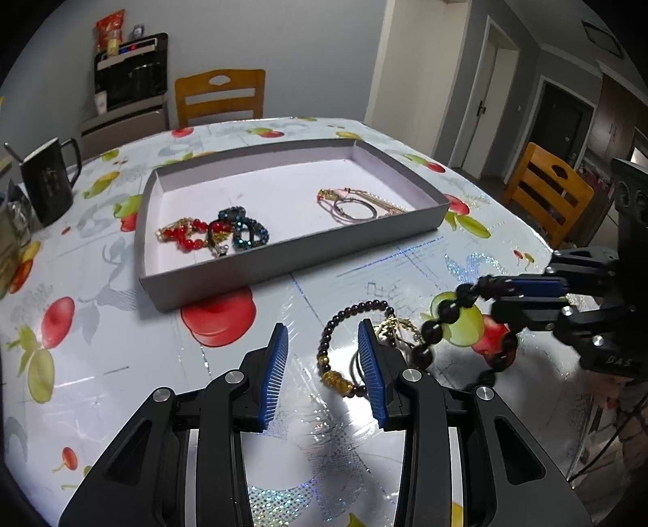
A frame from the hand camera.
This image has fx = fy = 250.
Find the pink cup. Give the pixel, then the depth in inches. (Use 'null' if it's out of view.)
null
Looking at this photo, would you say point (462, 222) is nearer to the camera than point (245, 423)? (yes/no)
no
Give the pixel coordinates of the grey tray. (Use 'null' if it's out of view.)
(284, 260)
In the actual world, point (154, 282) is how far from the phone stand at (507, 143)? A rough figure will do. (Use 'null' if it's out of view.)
null
